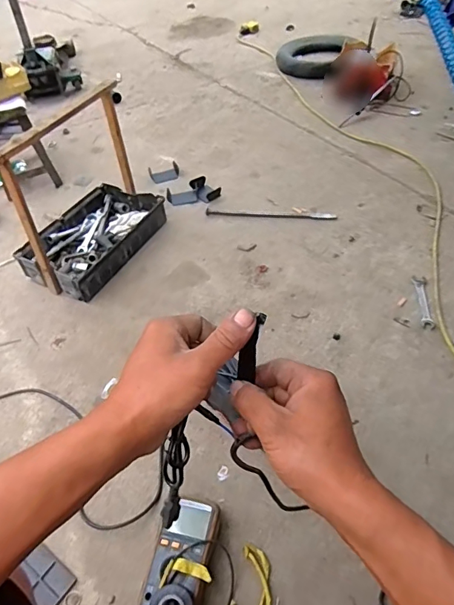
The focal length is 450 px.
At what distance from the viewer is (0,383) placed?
874mm

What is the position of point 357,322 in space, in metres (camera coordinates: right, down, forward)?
(0.270, 0.042, 0.932)

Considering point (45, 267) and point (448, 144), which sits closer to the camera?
point (45, 267)

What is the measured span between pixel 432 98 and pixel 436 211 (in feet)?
1.69

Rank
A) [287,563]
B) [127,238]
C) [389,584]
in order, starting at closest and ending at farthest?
[389,584]
[287,563]
[127,238]

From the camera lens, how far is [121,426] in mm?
297

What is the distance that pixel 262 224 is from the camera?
1.13m

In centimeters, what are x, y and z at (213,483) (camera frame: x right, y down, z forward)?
(-2.3, 30.0, 74.8)

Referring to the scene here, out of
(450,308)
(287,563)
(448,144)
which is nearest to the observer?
(287,563)

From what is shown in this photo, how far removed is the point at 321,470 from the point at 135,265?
2.771ft

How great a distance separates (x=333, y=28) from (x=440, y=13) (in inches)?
15.72

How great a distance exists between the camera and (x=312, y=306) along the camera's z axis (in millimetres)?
966

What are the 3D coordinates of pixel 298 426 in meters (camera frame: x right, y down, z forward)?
(0.051, 0.088, 0.320)

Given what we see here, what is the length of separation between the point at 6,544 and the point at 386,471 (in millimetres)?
635

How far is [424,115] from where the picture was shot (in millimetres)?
1346

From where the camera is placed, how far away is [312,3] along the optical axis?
1967mm

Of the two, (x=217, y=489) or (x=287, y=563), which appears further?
(x=217, y=489)

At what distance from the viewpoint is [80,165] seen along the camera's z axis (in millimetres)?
1351

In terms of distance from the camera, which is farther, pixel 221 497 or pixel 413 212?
pixel 413 212

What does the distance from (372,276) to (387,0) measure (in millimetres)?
1546

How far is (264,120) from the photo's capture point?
56.79 inches

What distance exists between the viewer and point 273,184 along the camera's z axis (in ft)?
4.00

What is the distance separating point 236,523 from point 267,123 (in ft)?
3.84
